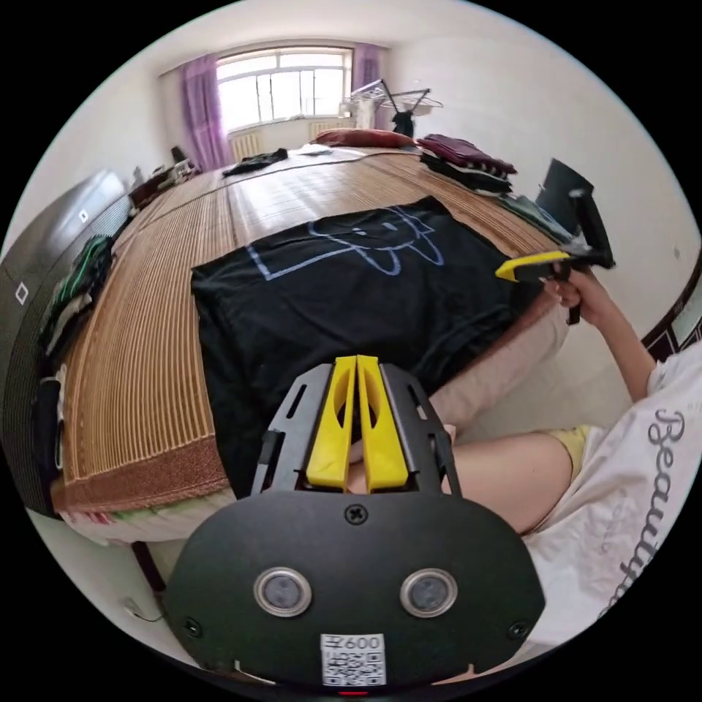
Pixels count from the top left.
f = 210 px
Out of the surface at x=475, y=346 and the surface at x=256, y=187, the one further from the camera is the surface at x=256, y=187.
From the camera's viewpoint, the farther of the surface at x=393, y=183 and the surface at x=426, y=310 is the surface at x=393, y=183.
The surface at x=420, y=348 sits 33 cm from the camera.
The z-distance from the camera to the surface at x=400, y=339 is 33 cm.
The picture puts the surface at x=388, y=193 at a depth of 70 cm.
Between the surface at x=393, y=183 and the surface at x=420, y=348, the distance is 93 cm.
